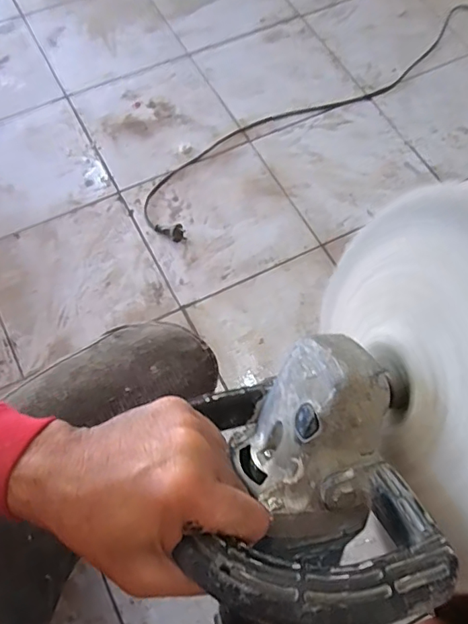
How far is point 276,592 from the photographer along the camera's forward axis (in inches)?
8.53

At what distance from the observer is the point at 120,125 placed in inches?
45.26

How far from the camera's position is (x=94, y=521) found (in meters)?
0.245

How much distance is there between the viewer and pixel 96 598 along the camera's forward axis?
2.346 feet

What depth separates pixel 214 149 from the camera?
111.2cm

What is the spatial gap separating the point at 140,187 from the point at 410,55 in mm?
694

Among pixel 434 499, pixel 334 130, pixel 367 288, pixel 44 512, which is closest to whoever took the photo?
pixel 44 512

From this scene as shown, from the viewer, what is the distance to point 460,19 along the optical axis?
1.287 metres

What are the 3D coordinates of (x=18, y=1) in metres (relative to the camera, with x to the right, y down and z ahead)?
(-0.508, -0.721, 1.343)

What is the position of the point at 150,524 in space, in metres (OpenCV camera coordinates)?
(-0.040, 0.105, 0.236)

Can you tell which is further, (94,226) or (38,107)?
(38,107)

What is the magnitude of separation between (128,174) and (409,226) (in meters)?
0.841

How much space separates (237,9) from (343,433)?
1302 millimetres

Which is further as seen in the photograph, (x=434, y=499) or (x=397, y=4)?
(x=397, y=4)

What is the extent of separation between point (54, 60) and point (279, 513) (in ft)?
4.040

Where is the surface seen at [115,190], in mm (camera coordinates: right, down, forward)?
(-234, -230, 1068)

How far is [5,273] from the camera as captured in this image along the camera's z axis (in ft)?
3.165

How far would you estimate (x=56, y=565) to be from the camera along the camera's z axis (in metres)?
0.480

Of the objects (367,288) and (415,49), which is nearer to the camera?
(367,288)

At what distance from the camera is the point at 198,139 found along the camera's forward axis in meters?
1.128

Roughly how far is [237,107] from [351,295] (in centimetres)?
90.9

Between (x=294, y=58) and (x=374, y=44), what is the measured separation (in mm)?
194

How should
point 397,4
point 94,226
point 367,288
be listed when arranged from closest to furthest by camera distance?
point 367,288 → point 94,226 → point 397,4
